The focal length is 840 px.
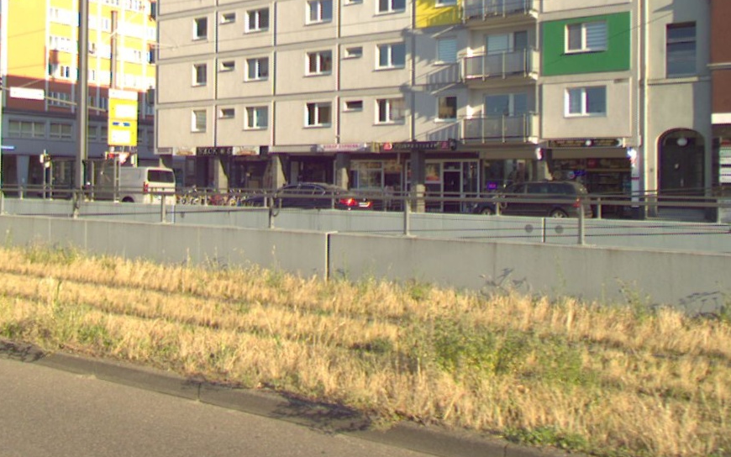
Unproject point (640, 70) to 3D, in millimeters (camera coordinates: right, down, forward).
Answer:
(11468, -6575, 37667)

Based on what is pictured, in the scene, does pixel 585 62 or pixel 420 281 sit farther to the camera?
pixel 585 62

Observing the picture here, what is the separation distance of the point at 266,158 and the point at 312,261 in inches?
1606

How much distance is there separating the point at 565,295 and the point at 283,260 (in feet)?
11.3

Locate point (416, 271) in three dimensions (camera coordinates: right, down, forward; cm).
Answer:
(55, 47, 998)

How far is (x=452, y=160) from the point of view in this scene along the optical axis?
147 ft

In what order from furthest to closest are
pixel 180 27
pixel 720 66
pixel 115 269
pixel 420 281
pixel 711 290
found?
pixel 180 27 → pixel 720 66 → pixel 115 269 → pixel 420 281 → pixel 711 290

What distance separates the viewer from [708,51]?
3634 cm

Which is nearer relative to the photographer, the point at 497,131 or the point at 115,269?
the point at 115,269

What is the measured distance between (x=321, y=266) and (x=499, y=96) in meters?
32.0

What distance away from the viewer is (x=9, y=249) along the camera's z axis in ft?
43.9

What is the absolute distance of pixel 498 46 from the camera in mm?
41156

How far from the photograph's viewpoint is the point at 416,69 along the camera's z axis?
4263 centimetres

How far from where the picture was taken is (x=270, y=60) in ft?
155

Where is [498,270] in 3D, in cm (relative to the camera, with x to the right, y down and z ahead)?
(139, 42, 947)

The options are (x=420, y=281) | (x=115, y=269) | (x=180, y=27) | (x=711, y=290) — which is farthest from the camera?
(x=180, y=27)

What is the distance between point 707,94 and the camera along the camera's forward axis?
36.3 m

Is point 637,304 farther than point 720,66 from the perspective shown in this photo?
No

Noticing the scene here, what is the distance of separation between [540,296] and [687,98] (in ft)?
99.1

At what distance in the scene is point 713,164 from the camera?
3626 cm

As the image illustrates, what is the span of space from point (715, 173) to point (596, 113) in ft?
25.6

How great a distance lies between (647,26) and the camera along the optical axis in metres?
37.4

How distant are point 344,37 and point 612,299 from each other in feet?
123
